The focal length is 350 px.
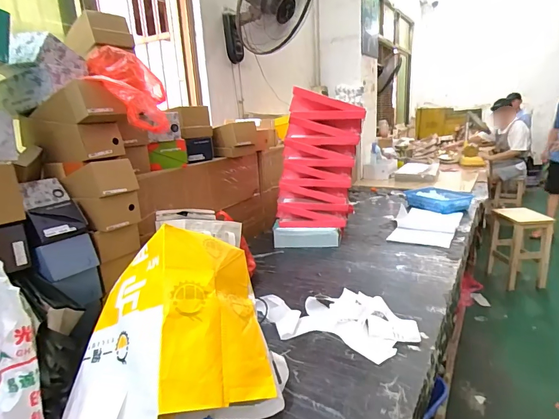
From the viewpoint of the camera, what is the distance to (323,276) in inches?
49.42

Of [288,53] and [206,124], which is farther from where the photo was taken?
[288,53]

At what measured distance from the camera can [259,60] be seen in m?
2.04

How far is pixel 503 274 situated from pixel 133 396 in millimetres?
2665

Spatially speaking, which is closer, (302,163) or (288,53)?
(302,163)

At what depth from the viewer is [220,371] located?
1.868 ft

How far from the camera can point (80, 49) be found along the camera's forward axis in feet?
3.30

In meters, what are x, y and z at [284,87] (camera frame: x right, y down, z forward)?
(0.034, -0.797, 2.313)

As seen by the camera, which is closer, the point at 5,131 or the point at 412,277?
the point at 5,131

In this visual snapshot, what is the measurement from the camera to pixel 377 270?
1.28 m

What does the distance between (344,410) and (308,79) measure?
241.5cm

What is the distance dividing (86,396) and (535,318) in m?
2.37

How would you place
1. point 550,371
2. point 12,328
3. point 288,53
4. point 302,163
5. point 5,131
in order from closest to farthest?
point 12,328 → point 5,131 → point 302,163 → point 550,371 → point 288,53

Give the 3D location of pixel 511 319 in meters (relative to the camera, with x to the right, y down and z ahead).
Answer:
(1.365, 0.645, 2.077)

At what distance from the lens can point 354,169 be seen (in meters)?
2.80

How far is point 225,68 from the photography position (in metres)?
1.85

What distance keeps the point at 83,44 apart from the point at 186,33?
0.84 m

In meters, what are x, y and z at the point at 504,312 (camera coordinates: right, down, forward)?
(1.373, 0.626, 2.155)

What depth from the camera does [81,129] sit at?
0.91m

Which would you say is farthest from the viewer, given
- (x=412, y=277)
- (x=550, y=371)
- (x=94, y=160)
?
(x=550, y=371)

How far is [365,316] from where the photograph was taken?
0.93 meters

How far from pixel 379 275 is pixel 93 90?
1.03 metres

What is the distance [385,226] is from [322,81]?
1505 mm
